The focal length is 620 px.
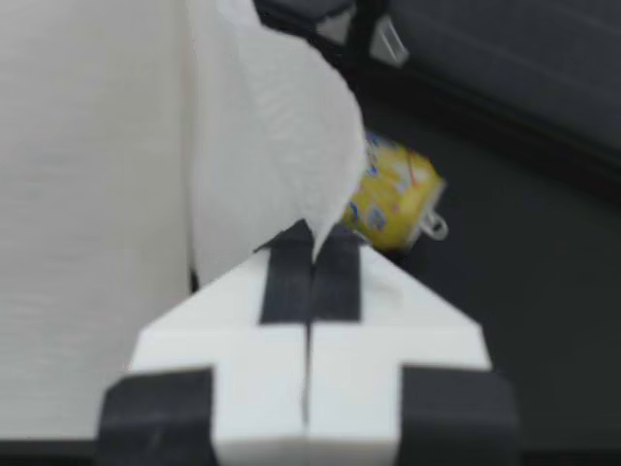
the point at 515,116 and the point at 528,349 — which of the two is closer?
the point at 528,349

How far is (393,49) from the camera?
53.8 centimetres

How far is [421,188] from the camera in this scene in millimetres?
385

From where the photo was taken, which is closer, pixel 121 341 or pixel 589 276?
pixel 121 341

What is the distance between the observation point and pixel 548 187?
0.47m

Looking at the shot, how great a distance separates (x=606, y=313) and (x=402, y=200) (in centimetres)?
15.2

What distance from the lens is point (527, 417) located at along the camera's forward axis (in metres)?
0.34

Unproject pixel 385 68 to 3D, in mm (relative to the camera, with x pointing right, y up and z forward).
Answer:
(68, 151, 536)

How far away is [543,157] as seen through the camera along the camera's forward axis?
48.5 centimetres

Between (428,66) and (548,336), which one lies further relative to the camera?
(428,66)

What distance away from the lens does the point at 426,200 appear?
15.21 inches

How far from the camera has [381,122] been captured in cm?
49.8

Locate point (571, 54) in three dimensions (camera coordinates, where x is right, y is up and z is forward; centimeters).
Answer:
(20.4, 14.5, 47.7)

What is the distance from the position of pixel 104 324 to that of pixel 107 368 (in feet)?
0.07

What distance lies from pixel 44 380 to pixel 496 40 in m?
0.42

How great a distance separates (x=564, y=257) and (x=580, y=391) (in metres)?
0.10

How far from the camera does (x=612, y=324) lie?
0.39 m

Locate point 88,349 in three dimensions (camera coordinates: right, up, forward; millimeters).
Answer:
(-106, -52, 300)

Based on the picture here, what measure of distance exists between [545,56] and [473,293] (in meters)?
0.22

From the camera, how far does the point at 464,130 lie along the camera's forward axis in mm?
502

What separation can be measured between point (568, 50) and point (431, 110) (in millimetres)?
112
